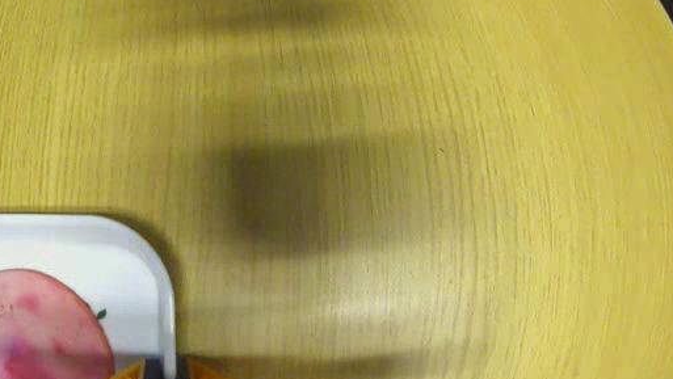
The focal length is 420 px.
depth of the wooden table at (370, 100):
17.5 centimetres
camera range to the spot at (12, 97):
14.9 centimetres
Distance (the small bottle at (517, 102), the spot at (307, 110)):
not in this picture
